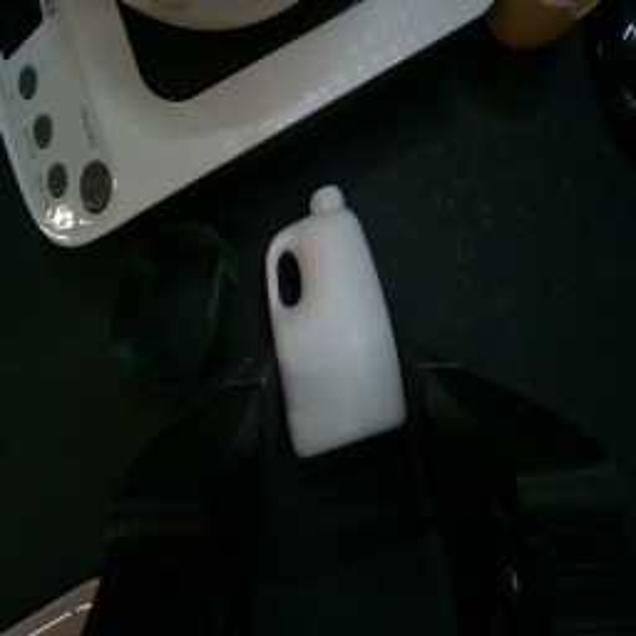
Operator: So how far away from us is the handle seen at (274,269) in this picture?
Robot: 14.0 cm.
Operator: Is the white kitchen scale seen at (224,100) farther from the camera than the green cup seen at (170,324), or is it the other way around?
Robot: The green cup.
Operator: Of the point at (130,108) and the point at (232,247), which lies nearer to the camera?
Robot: The point at (130,108).
